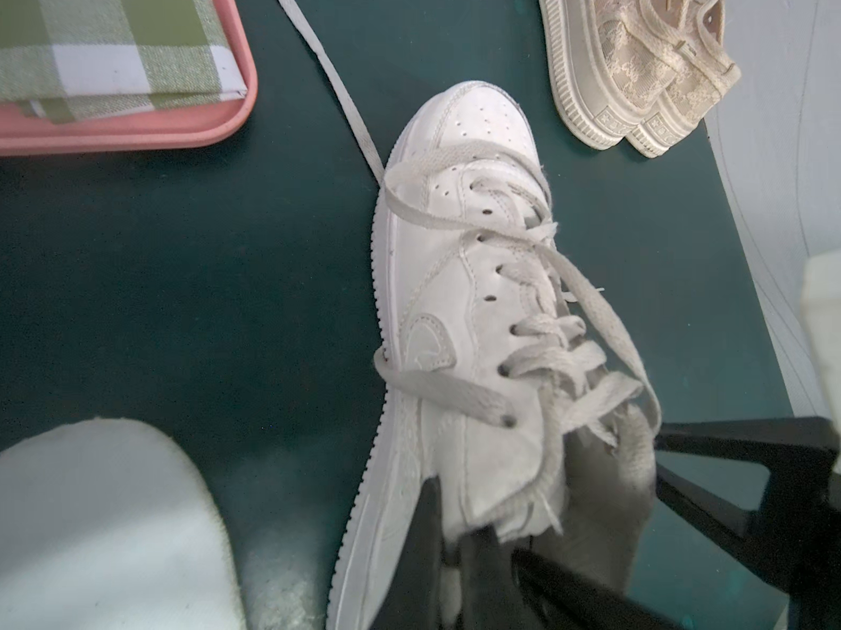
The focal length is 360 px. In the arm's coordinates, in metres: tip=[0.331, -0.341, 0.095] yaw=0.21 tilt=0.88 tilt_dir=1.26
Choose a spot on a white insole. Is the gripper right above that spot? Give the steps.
White insole: pixel (81, 521)
Spot straight below the gripper: (360, 466)
Error right in the image ~ -0.090 m
Error up in the image ~ -0.008 m
Image right, in the arm's axes = (cos(yaw), sin(yaw)) = (cos(0.21), sin(0.21)) = (0.978, 0.208)
Image up, in the arm's axes = (-sin(yaw), cos(yaw)) = (-0.208, 0.978)
Move = error right * image right + error up * image up = -0.090 * (0.978, 0.208) + (-0.008) * (-0.208, 0.978) = (-0.086, -0.027) m
Goal = tip + move = (0.331, -0.341) + (-0.086, -0.027) = (0.245, -0.368) m
Length of the move = sqrt((-0.086)**2 + (-0.027)**2) = 0.090 m
Lined up (within 0.02 m)? 0.090 >= 0.02, so no
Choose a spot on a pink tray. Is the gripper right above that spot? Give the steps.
Pink tray: pixel (108, 135)
Spot straight below the gripper: (360, 466)
Error right in the image ~ -0.102 m
Error up in the image ~ 0.111 m
Image right, in the arm's axes = (cos(yaw), sin(yaw)) = (cos(0.21), sin(0.21)) = (0.978, 0.208)
Image up, in the arm's axes = (-sin(yaw), cos(yaw)) = (-0.208, 0.978)
Move = error right * image right + error up * image up = -0.102 * (0.978, 0.208) + 0.111 * (-0.208, 0.978) = (-0.123, 0.087) m
Goal = tip + move = (0.331, -0.341) + (-0.123, 0.087) = (0.208, -0.254) m
Length of the move = sqrt((-0.123)**2 + 0.087**2) = 0.151 m
Lined up (within 0.02 m)? 0.151 >= 0.02, so no
